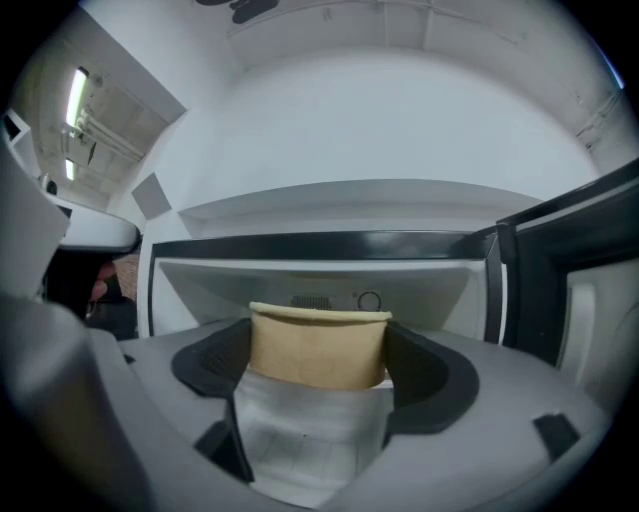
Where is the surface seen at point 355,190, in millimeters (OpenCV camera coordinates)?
(116, -199, 456)

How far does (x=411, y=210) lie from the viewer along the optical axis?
0.507 m

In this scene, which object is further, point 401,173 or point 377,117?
point 377,117

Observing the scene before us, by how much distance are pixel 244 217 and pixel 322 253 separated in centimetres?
65.7

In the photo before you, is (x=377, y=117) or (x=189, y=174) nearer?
(x=377, y=117)

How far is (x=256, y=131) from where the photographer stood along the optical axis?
21.28 inches

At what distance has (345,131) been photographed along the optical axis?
1.448 ft

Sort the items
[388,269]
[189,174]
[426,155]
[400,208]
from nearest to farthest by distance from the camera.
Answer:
[388,269] < [426,155] < [400,208] < [189,174]

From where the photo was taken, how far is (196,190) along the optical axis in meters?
0.553

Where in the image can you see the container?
(318, 345)

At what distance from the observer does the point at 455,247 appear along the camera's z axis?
8.9 cm

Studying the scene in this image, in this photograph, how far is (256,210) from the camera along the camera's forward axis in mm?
611

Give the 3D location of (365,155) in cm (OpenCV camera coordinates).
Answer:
(14.3, -30.0, 40.9)

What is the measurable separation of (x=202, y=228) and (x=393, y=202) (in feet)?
3.060

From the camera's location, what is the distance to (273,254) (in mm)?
113

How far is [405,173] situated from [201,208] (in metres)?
0.796

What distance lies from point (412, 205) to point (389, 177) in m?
0.203

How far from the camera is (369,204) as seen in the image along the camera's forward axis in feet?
1.764
